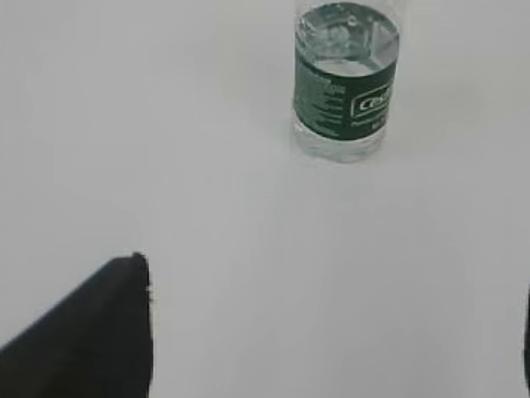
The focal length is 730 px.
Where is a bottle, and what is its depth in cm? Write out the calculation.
Location: (350, 2)
Edge pixels: (296, 7), (400, 23)
Size in pixels = sqrt((400 - 296)**2 + (23 - 7)**2) = 105 px
Real size ~ 5.5 cm
Distance = focal length * real size / size in pixels = 730 * 5.5 / 105 = 38.2 cm
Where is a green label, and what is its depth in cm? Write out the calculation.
Location: (344, 108)
Edge pixels: (295, 94), (387, 104)
Size in pixels = sqrt((387 - 295)**2 + (104 - 94)**2) = 93 px
Real size ~ 5.2 cm
Distance = focal length * real size / size in pixels = 730 * 5.2 / 93 = 40.8 cm
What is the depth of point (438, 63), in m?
0.506
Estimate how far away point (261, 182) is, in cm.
43.3
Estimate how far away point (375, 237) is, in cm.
41.4
